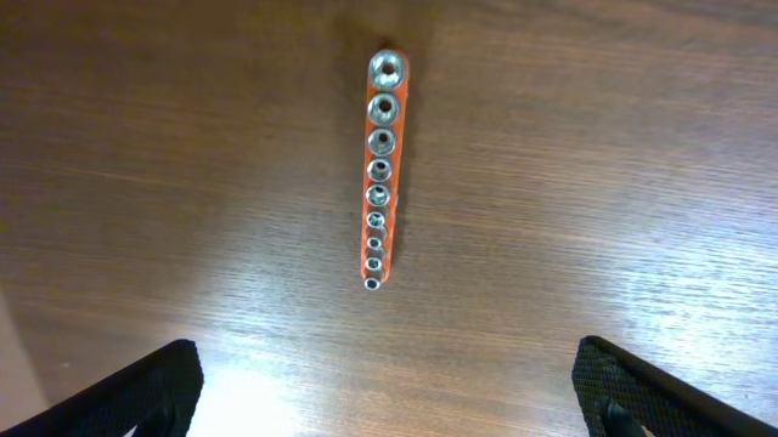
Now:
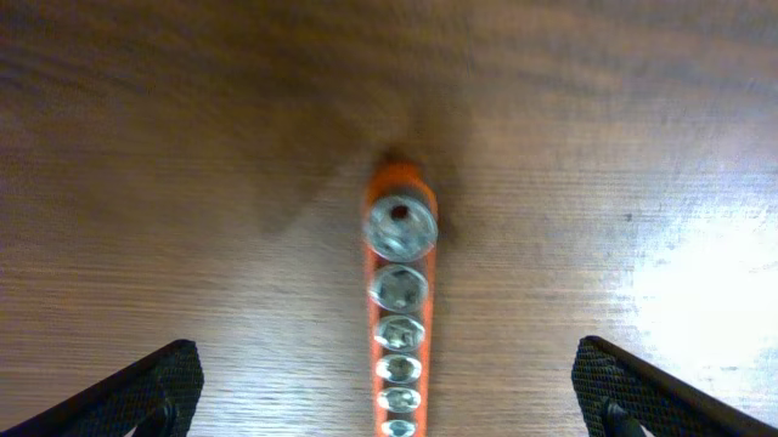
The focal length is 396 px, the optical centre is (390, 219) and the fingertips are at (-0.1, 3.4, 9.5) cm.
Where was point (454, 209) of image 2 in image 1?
[421, 82]
